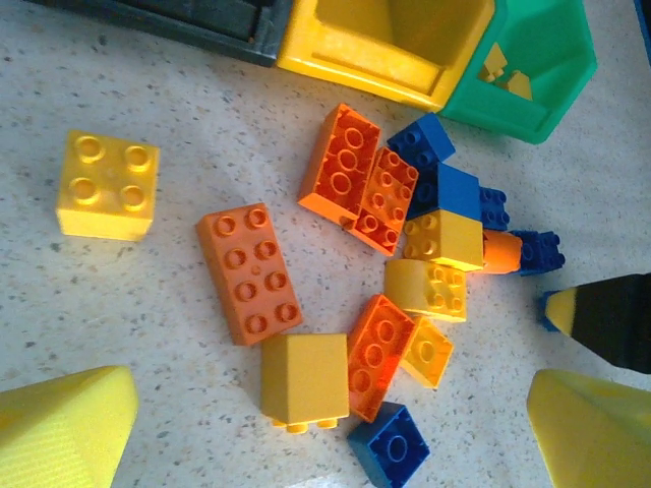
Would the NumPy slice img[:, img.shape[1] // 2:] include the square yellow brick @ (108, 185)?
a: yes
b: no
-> b
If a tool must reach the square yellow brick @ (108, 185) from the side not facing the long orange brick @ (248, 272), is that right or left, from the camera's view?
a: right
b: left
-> b
